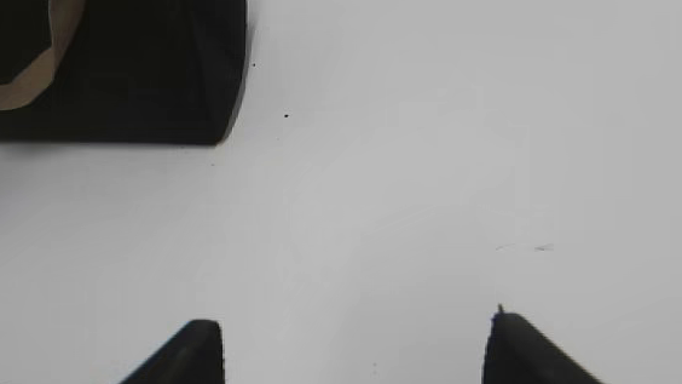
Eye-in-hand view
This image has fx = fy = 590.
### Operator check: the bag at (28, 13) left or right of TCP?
Left.

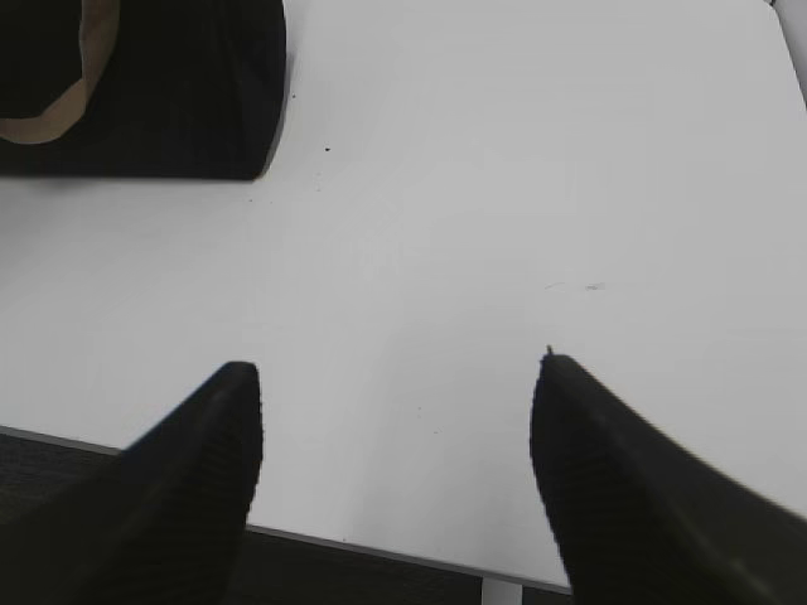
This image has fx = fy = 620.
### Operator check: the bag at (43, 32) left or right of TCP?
Left.

